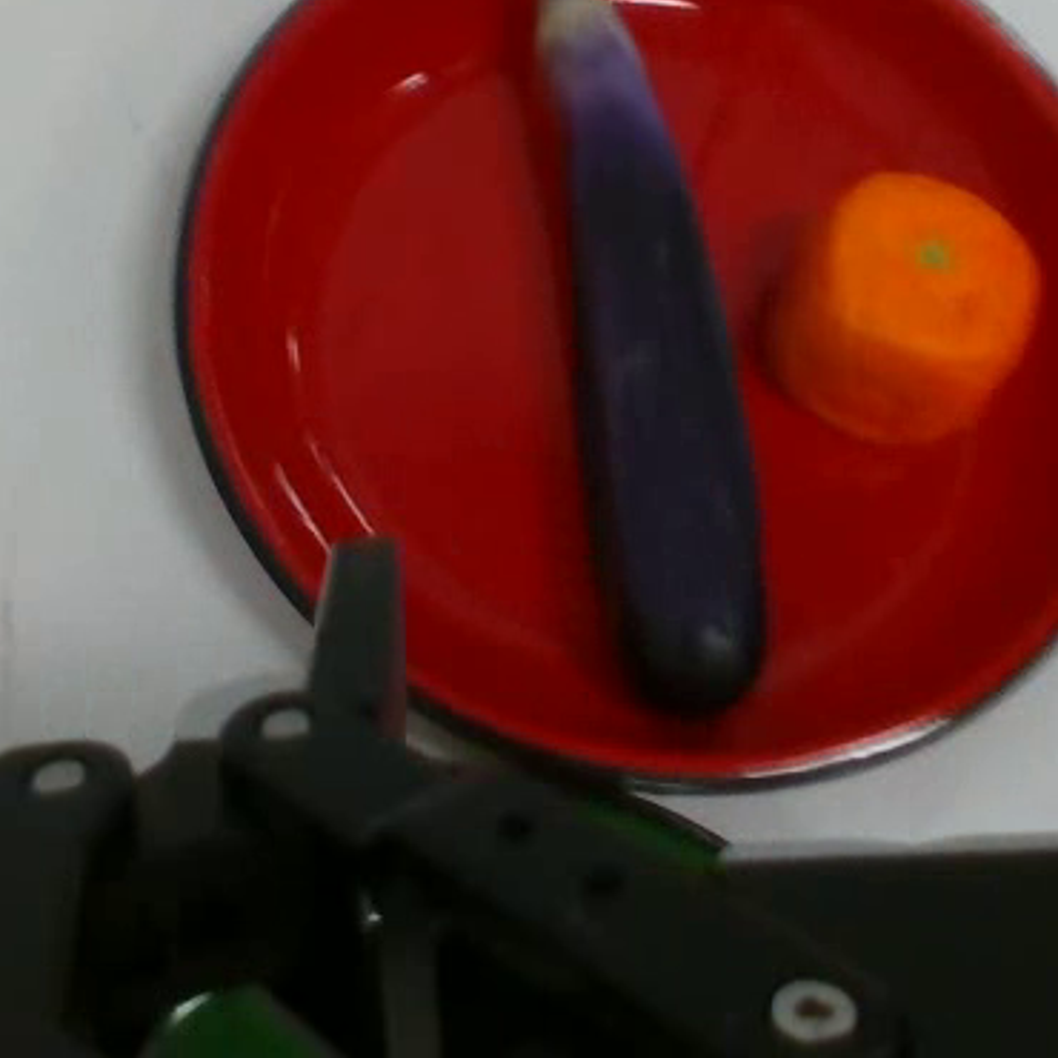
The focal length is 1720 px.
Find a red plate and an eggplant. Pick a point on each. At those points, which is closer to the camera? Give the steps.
Red plate: pixel (373, 255), depth ≈ 45.4 cm
Eggplant: pixel (664, 444), depth ≈ 39.7 cm
Comparison: 39.7 < 45.4
Closer: eggplant
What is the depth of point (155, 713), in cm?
40.7
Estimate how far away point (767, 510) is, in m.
0.436
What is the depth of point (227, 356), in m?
0.419
